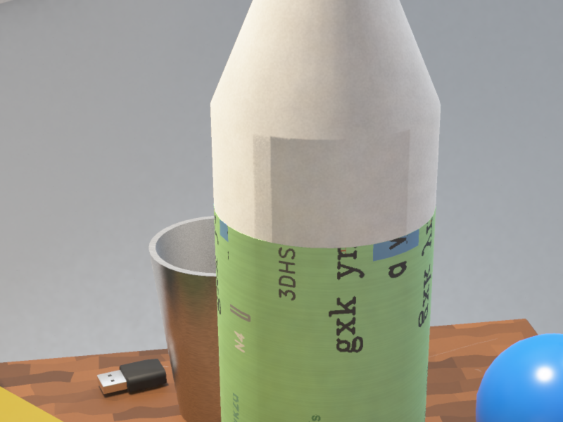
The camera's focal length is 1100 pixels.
Determine whether pixel [232, 280] or the plug seen at [134, 377] is closer to the camera.
Pixel [232, 280].

How far is the plug seen at [134, 377] away from pixel [304, 356]? Report lengths in centimeters.
20.2 centimeters.

What's the distance to pixel [409, 102] from the camera position? Report lengths in centimeters.
34.1 centimeters.

Give me the depth of pixel [311, 110]. Report lengths in centimeters.
33.1 centimeters.

distance camera pixel [430, 271]
Report lengths in centimeters.
37.6 centimeters.

What's the depth of pixel [311, 88] in this frame? Report lengths in centimeters.
33.1 centimeters.

